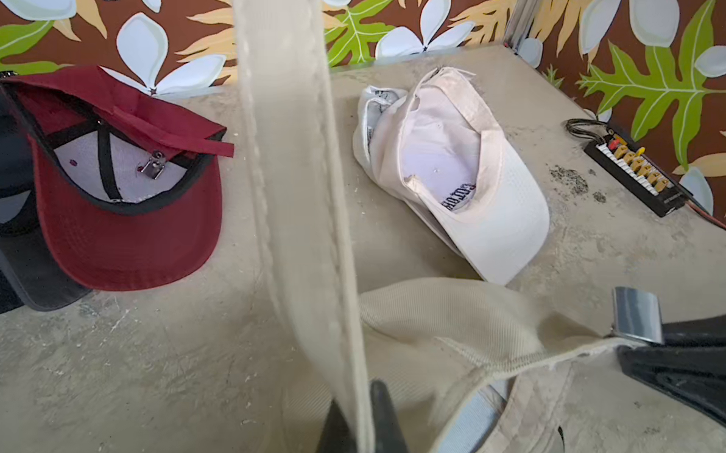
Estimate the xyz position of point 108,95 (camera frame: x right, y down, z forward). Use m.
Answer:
(-0.260, -0.126, 0.406)

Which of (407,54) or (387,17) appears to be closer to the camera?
(387,17)

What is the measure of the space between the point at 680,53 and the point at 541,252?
0.411 m

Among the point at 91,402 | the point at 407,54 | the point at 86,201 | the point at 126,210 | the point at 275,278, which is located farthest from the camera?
the point at 407,54

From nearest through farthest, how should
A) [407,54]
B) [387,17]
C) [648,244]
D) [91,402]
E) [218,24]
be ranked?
[91,402] → [648,244] → [218,24] → [387,17] → [407,54]

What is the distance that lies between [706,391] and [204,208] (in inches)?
16.66

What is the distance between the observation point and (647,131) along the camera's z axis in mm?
698

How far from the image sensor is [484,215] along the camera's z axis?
0.484 metres

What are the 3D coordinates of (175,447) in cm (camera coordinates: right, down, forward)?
(-14.7, 15.9, 34.2)

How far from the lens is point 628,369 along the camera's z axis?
184mm

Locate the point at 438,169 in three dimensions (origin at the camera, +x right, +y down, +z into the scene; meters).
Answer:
(0.103, -0.074, 0.549)

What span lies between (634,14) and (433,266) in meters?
0.560

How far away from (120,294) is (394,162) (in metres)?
0.295

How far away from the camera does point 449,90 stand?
556 millimetres

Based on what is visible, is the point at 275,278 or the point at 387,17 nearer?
the point at 275,278

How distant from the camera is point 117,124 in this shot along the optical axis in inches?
16.99

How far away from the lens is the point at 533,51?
0.853 metres

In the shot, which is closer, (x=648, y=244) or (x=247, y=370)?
(x=247, y=370)

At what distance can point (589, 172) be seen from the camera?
608 mm

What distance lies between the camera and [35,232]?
35.5cm

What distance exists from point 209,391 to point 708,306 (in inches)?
21.85

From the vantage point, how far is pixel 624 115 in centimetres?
72.4

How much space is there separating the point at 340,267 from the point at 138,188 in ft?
1.578
